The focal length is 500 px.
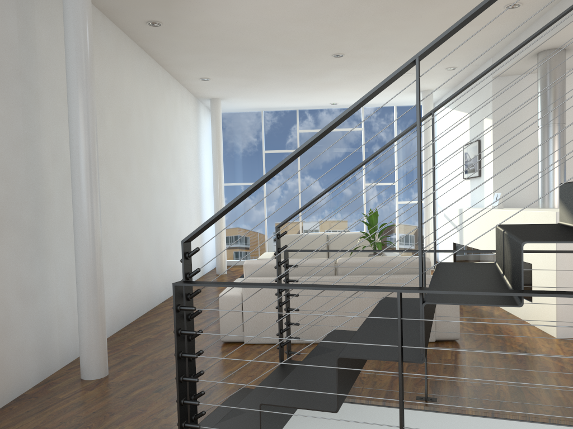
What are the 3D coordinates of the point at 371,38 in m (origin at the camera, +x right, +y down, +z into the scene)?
(0.76, -1.69, 4.44)

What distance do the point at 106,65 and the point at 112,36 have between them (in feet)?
1.02

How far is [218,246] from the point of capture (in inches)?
268

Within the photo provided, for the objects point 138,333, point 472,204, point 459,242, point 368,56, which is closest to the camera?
point 138,333

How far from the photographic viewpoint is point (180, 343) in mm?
1562

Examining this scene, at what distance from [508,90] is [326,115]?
3.10m

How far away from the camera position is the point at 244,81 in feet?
19.2

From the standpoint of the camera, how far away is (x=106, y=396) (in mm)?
2493

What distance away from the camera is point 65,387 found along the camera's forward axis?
2636 millimetres

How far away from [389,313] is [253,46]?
3353 millimetres

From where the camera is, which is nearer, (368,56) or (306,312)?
(306,312)

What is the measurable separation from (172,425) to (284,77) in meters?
4.44

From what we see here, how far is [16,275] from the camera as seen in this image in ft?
8.34

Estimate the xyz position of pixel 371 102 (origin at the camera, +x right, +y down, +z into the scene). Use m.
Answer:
(1.25, -1.84, 7.29)

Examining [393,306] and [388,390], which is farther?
[388,390]

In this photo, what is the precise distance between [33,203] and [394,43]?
3.42 meters

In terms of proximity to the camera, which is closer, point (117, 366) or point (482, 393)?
point (482, 393)

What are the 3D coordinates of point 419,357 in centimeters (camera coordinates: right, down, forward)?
(38, 37, 140)

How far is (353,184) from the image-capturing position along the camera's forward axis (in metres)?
7.73

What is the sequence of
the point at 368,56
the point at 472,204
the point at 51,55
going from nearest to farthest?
the point at 51,55 → the point at 368,56 → the point at 472,204

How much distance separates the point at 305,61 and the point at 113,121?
2.16m

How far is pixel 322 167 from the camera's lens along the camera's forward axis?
7.74 meters

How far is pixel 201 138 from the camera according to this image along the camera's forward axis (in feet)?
22.6
